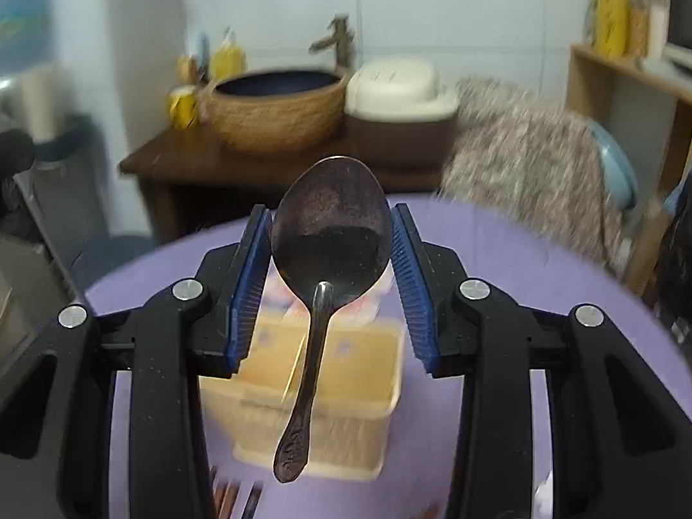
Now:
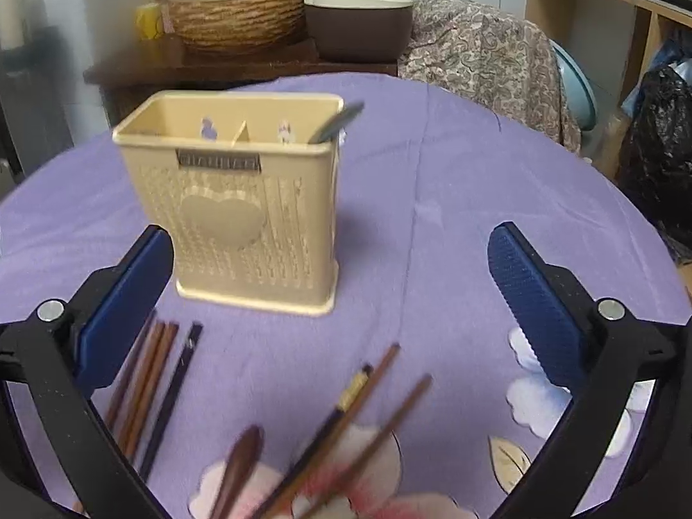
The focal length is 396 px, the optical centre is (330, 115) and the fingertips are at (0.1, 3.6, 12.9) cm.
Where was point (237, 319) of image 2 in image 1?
[293, 488]
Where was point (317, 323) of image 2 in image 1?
[367, 486]
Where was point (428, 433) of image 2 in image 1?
out of view
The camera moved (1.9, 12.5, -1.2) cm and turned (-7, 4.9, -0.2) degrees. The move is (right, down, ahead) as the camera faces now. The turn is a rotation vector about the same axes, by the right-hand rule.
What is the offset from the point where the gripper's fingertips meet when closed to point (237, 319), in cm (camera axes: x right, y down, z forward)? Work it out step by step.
In image 1: (293, 488)
Lens distortion: too large to triangulate
Estimated depth ≈ 27.0 cm
Right of the camera ≈ -7.2 cm
Down from the camera ≈ 15.8 cm
Offset = (right, down, depth) − fingertips = (-7.2, 15.8, 27.0) − (0.1, 3.6, 12.9) = (-7.3, 12.2, 14.1) cm
Is that point where the fingertips would close? no
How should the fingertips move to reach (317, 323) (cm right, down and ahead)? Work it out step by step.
In image 1: (367, 486)
Lens distortion: too large to triangulate
Estimated depth ≈ 26.8 cm
Right of the camera ≈ -0.9 cm
Down from the camera ≈ 15.6 cm
Offset = (right, down, depth) − fingertips = (-0.9, 15.6, 26.8) − (0.1, 3.6, 12.9) = (-1.0, 12.0, 13.9) cm
Is that point where the fingertips would close? no
